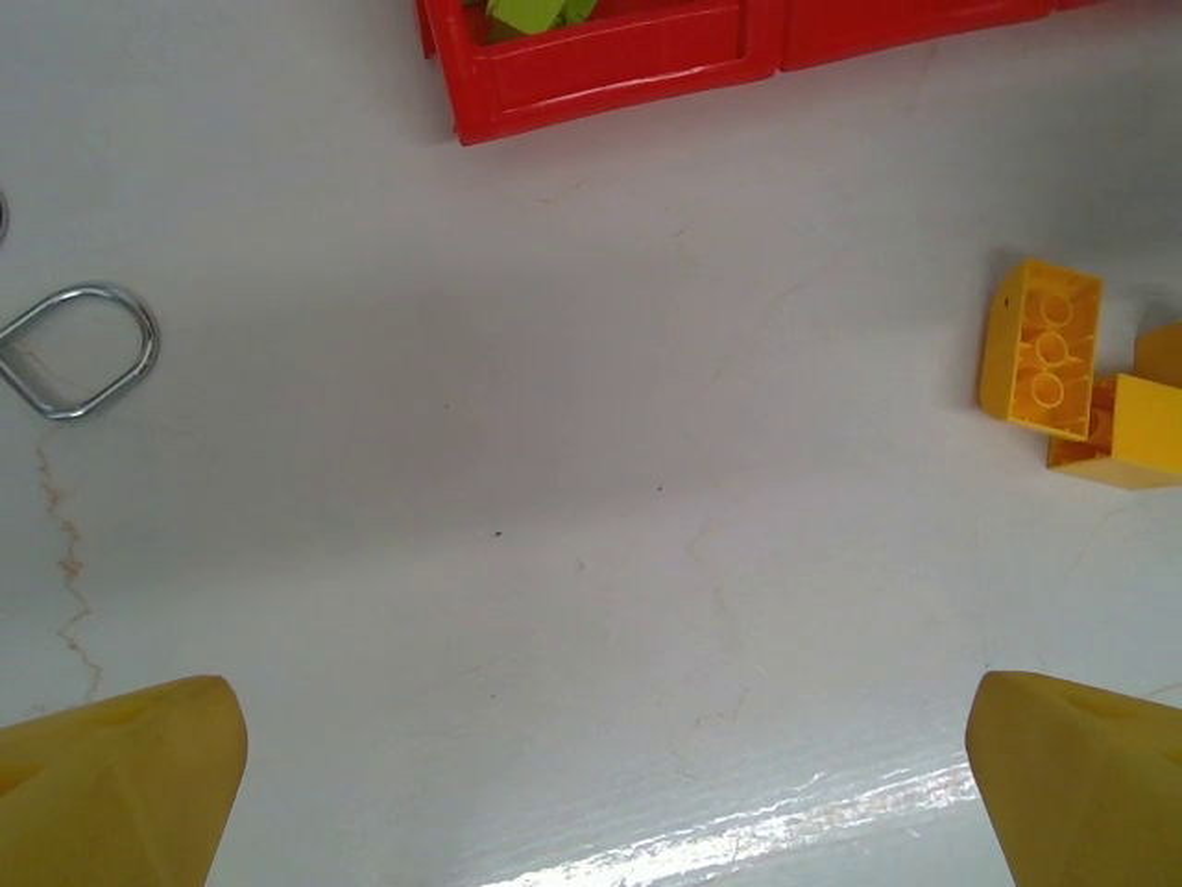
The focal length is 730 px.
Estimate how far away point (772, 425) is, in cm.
26.9
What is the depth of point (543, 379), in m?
0.262
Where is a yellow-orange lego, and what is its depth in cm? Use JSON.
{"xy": [1044, 318], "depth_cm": 26.6}
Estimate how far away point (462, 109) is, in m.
0.238
